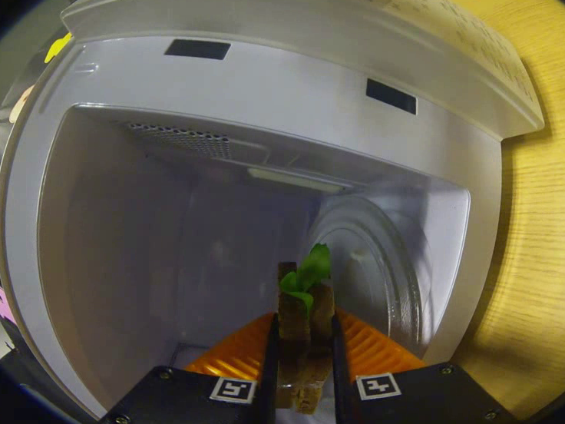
direct distance the white microwave at (296, 28)–the surface at (323, 139)	4.6 cm.
the white microwave at (296, 28) distance from lens	6.1 cm.
the surface at (323, 139) range from camera	7.9 cm.
3D distance between the surface at (180, 96) and the surface at (508, 306)	18.5 cm.
distance from the surface at (289, 385) to the surface at (180, 62)	16.3 cm.
